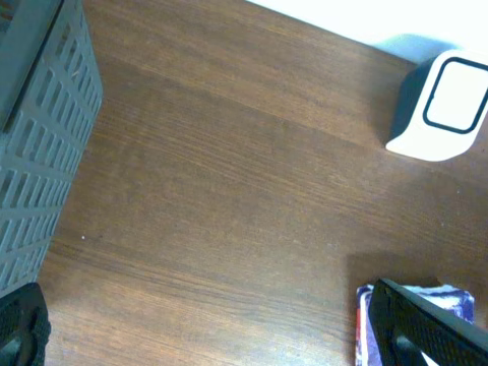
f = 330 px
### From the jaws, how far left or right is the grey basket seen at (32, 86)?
106 millimetres to the left

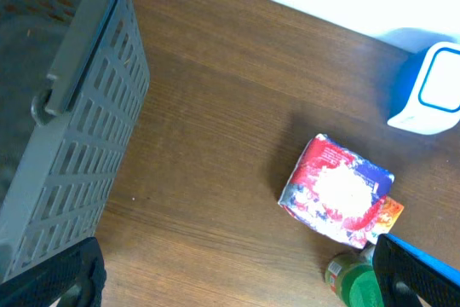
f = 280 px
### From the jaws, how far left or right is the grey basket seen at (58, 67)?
111 millimetres to the left

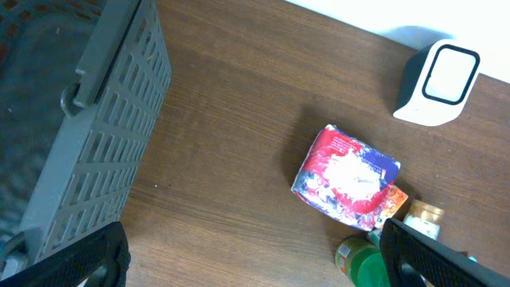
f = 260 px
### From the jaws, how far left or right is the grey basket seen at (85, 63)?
118 millimetres to the left

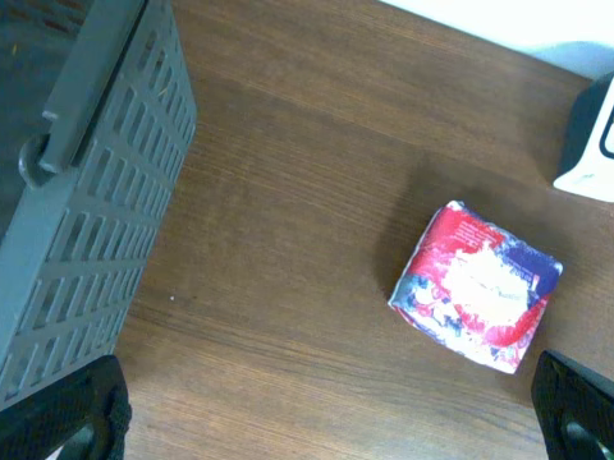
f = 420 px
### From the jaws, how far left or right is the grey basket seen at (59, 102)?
111 millimetres to the left

